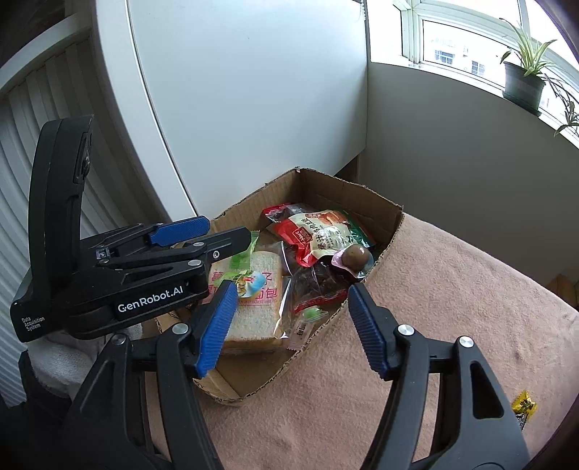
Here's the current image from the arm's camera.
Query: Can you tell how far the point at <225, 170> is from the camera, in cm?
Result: 33.3 cm
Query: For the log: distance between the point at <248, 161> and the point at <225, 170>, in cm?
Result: 4.8 cm
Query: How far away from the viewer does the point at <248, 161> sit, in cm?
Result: 36.2 cm
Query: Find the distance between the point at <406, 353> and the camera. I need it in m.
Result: 0.060 m
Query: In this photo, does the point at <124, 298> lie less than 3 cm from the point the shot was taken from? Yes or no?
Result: no
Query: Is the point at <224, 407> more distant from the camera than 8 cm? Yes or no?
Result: yes
